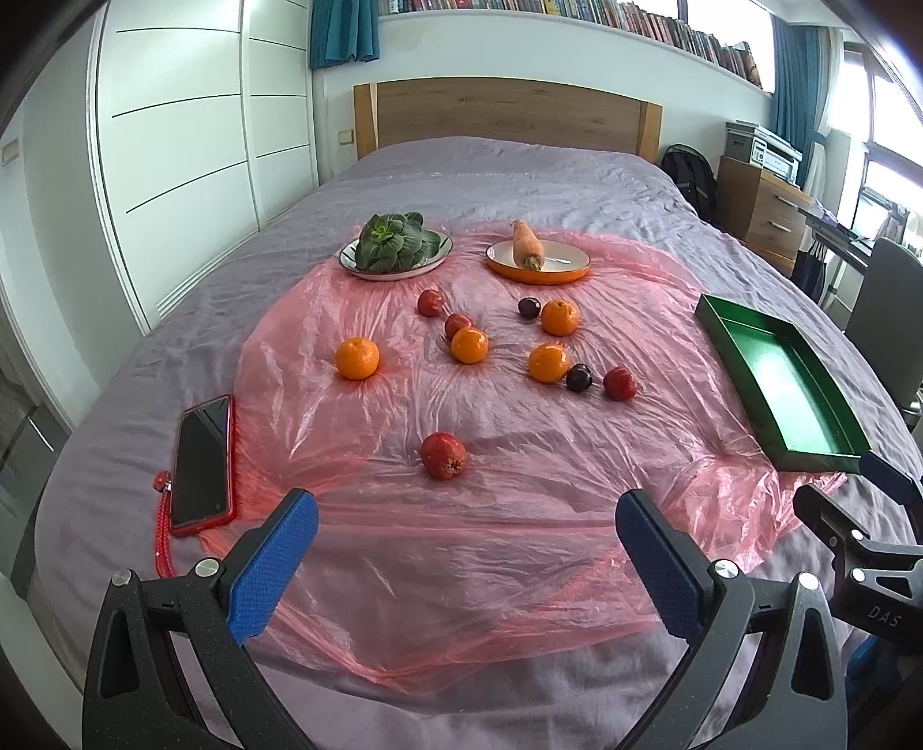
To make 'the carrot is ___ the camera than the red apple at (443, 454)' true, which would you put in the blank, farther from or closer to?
Farther from.
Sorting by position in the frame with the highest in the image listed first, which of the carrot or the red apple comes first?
The carrot.
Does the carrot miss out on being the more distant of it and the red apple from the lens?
No.
